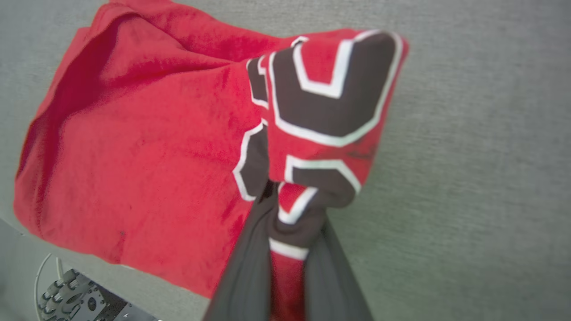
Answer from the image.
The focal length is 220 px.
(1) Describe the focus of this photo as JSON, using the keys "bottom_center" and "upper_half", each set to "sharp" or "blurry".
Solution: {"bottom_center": "blurry", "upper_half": "sharp"}
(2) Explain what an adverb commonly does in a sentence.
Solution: An adverb commonly modifies a verb, an adjective or another adverb, often telling how, when or where something happens.
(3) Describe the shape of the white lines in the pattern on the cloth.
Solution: The white lines are angular, bending at corners like parts of hexagons.
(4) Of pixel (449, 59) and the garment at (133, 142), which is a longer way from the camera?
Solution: Looks like the garment at (133, 142).
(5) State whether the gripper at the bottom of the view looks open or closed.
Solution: The gripper looks closed, with its blurry dark fingers pinching the fabric.
